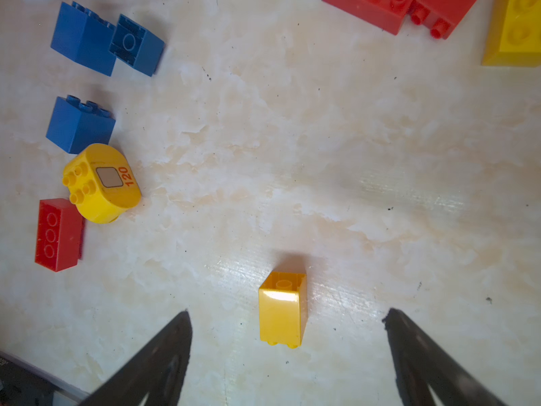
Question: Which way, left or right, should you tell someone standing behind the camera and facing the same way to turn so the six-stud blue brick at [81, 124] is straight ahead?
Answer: left

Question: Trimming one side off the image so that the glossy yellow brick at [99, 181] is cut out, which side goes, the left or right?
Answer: left

